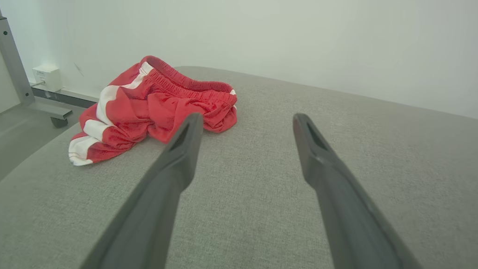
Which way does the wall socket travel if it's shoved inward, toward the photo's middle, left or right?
right
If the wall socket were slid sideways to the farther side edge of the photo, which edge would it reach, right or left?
right
